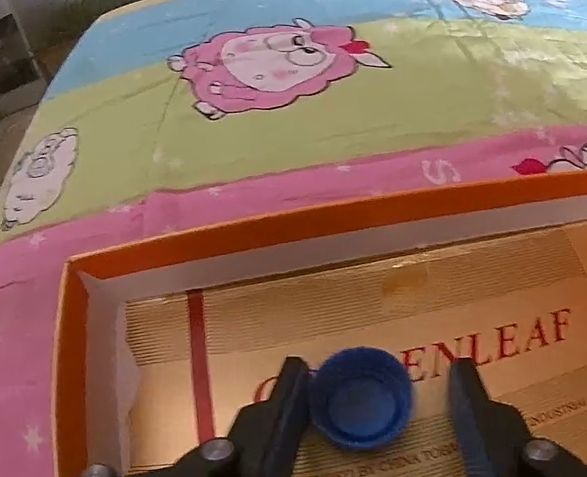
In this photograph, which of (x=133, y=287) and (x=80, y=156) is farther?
(x=80, y=156)

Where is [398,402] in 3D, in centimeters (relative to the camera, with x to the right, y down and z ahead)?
(2.9, 4.7, 11.1)

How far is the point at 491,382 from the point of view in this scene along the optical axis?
0.383 ft

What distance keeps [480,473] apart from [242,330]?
89mm

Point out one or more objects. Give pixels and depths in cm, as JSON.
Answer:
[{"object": "cartoon-sheep cloth", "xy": [387, 91], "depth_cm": 21.1}, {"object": "blue cap", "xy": [362, 396], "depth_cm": 11.5}]

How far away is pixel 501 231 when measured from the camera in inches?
5.72

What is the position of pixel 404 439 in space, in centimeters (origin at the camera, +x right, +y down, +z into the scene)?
(3.1, 6.0, 11.1)

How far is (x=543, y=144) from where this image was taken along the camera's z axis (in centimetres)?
17.8

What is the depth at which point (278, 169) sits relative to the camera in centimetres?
18.5

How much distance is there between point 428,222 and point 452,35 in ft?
0.589

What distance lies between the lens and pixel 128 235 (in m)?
0.173

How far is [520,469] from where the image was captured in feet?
0.210

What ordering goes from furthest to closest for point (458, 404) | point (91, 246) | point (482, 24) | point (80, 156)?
point (482, 24), point (80, 156), point (91, 246), point (458, 404)

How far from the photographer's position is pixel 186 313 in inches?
5.72

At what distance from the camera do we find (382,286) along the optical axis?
143 millimetres

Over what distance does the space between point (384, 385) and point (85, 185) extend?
0.172m

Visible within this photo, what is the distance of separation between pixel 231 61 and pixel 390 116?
11.1cm
